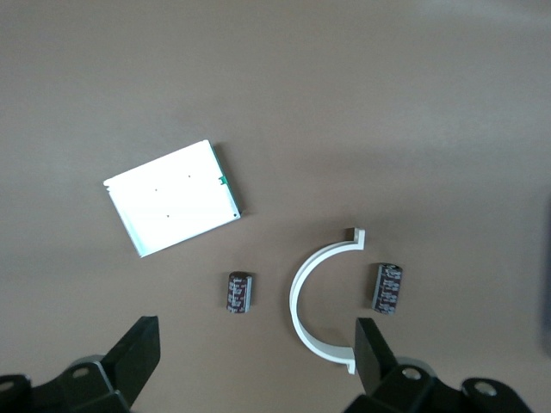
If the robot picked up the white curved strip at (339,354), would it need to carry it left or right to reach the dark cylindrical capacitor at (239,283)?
Left

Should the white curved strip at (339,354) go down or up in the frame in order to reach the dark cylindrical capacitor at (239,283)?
Up

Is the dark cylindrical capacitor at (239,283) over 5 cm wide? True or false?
False

